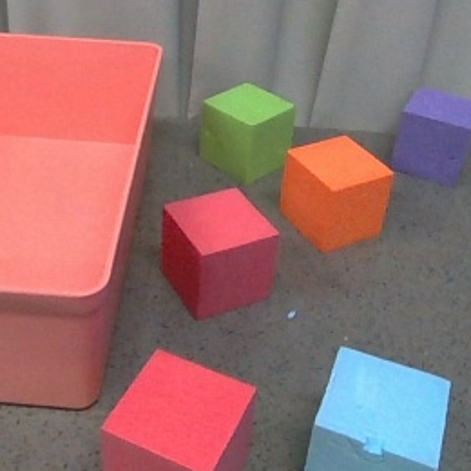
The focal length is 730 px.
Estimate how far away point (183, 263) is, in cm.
49.5
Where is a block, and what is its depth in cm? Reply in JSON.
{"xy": [178, 432], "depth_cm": 34.9}
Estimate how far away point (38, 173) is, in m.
0.640
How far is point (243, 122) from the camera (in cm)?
62.7
